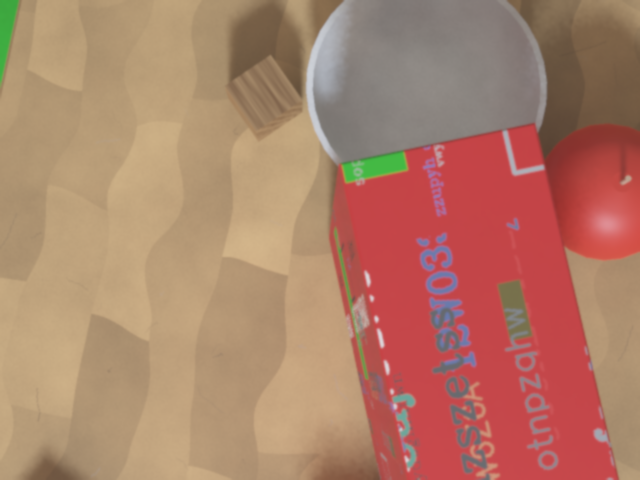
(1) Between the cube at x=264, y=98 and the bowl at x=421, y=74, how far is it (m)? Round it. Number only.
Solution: 0.08
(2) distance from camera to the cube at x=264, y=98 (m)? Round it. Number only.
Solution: 0.56
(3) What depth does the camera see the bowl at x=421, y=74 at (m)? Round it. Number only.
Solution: 0.59
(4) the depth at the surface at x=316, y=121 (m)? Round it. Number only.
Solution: 0.56
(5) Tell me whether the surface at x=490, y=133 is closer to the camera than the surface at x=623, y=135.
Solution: yes
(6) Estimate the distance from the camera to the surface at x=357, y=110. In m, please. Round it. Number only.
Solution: 0.59
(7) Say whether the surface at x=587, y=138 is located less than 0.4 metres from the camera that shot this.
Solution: no
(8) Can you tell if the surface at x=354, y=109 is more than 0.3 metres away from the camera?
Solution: yes
